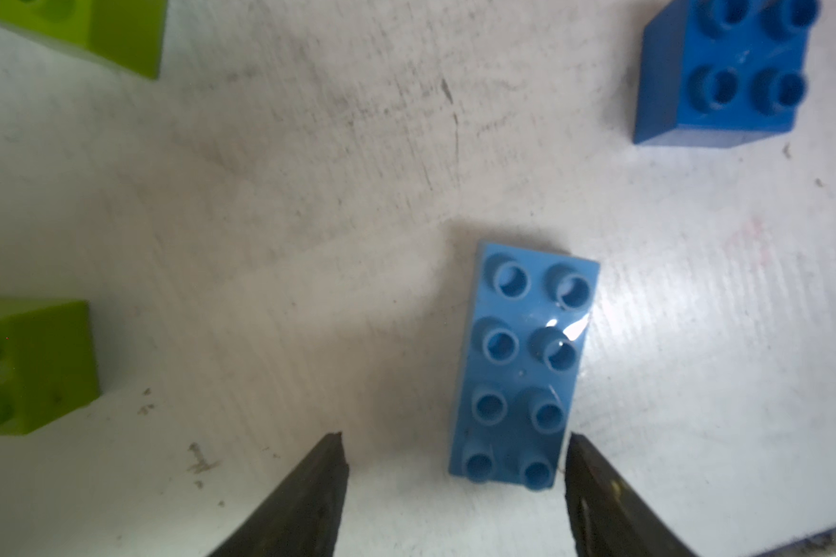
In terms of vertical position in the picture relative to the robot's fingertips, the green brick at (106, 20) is further up.
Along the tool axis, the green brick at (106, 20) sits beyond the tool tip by 3.2 centimetres.
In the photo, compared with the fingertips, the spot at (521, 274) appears higher.
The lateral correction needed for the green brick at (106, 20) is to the left.
